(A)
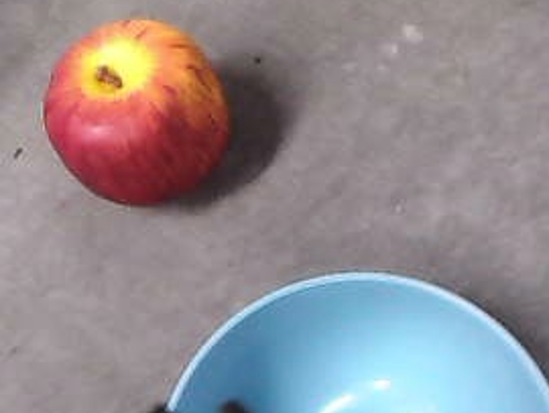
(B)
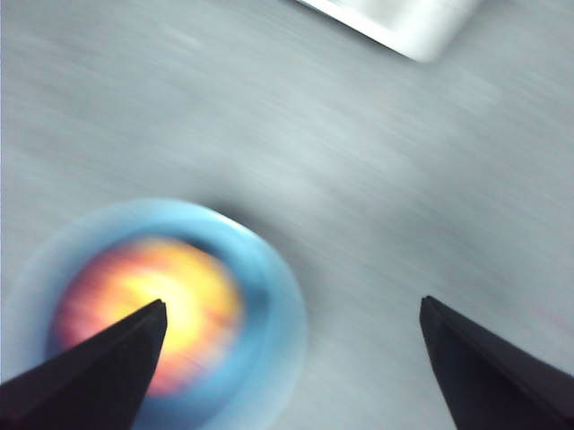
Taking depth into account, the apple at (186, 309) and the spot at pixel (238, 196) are 0.10 meters apart.
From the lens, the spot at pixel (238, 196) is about 0.26 meters away.
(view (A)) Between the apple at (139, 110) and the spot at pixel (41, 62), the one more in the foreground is the apple at (139, 110).
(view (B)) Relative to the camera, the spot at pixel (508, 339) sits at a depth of 0.26 meters.
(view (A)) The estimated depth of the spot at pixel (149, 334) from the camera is 0.37 meters.
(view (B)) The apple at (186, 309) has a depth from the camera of 0.19 meters.
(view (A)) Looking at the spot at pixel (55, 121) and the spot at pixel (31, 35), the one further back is the spot at pixel (31, 35).
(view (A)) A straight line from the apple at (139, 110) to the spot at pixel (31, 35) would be 0.15 meters long.
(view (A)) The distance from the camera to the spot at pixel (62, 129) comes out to 0.36 meters.
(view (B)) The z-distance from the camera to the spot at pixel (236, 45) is 0.29 meters.
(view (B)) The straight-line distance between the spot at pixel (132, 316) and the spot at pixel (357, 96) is 0.23 meters.
